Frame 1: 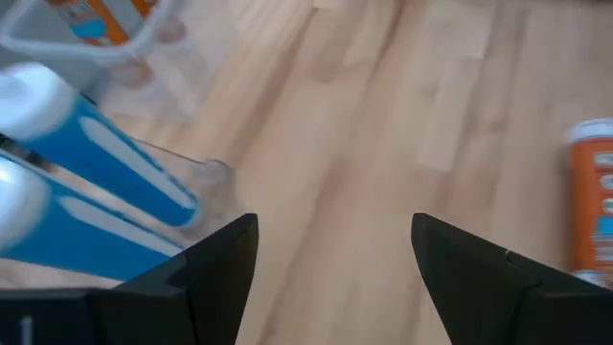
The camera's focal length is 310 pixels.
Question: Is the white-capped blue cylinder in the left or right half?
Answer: Left

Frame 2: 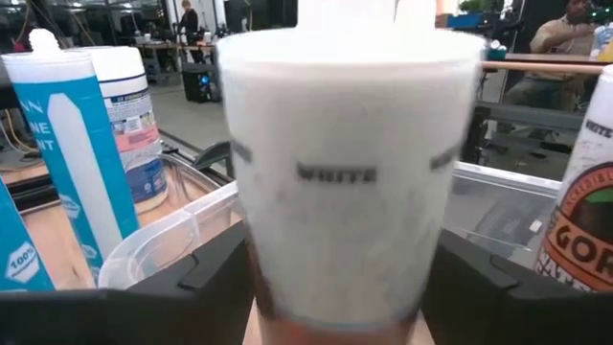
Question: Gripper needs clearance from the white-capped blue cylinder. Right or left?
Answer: Right

